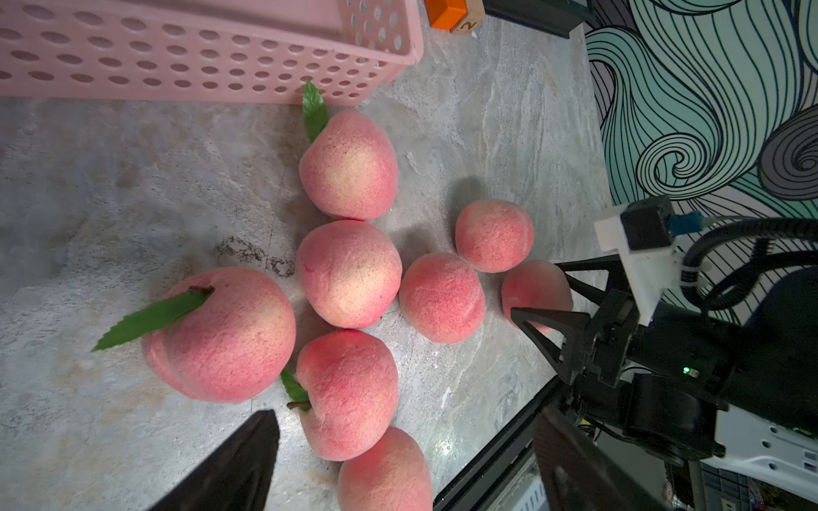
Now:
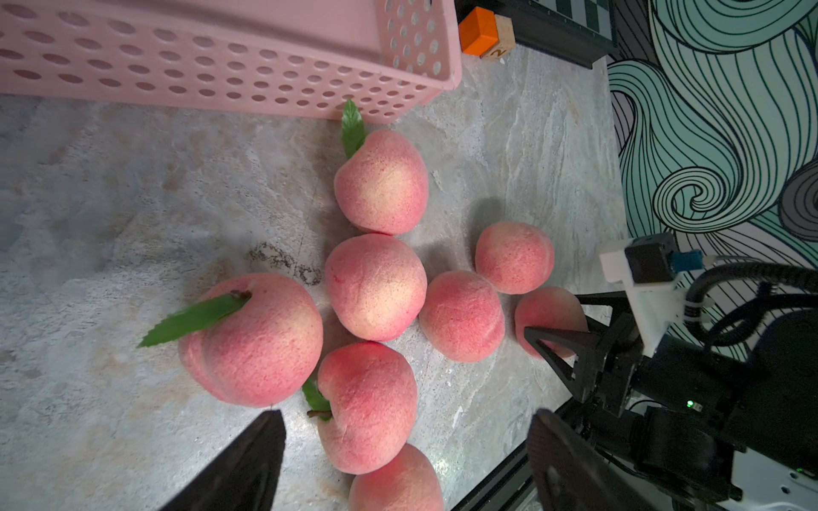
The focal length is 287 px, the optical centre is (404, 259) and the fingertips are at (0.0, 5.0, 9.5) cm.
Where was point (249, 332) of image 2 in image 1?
[211, 328]
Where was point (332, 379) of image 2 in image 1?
[309, 369]
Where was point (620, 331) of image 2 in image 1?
[609, 309]
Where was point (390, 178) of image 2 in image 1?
[354, 160]
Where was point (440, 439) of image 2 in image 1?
[429, 421]
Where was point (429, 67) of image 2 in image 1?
[390, 43]
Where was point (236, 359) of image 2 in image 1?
[198, 355]
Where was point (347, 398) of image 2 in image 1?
[323, 387]
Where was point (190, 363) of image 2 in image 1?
[154, 363]
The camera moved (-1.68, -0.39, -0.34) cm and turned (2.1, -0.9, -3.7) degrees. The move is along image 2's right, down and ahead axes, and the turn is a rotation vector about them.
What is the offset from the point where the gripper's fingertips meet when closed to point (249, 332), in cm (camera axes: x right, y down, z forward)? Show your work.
Same point in image 1: (211, 328)
Lens distortion: small
Corrected for the turn = (211, 328) rotated by (-2.1, 0.9, 3.7) degrees = (211, 326)
Parallax in x = 211 - 249 = -38 px
Pixels from centre = 211 - 404 = -193 px
Depth = (focal length * move right - pixels from centre * move ahead) / parallax = (287 * (-1.68) - (-193) * (-0.34)) / (-38) = (-482.16 - 65.62) / (-38) = -547.78 / (-38) = 14.4 cm
Right of the camera: about -7.7 cm
Down from the camera: about 3.4 cm
From the fingertips = (right, down, depth) - fingertips = (-7.7, 3.4, 14.4) - (0.0, 5.0, 9.5) = (-7.7, -1.6, 4.9) cm
Is that point where the fingertips would close? no
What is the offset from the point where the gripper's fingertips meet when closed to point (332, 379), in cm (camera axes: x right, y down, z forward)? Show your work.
Same point in image 1: (309, 369)
Lens distortion: small
Corrected for the turn = (309, 369) rotated by (-2.1, 0.9, 3.7) degrees = (305, 374)
Parallax in x = 305 - 332 = -27 px
Pixels from centre = 305 - 404 = -99 px
Depth = (focal length * move right - pixels from centre * move ahead) / parallax = (287 * (-1.68) - (-99) * (-0.34)) / (-27) = (-482.16 - 33.66) / (-27) = -515.82 / (-27) = 19.1 cm
Right of the camera: about -4.8 cm
Down from the camera: about 7.5 cm
From the fingertips = (right, down, depth) - fingertips = (-4.8, 7.5, 19.1) - (0.0, 5.0, 9.5) = (-4.8, 2.5, 9.6) cm
Is that point where the fingertips would close? no
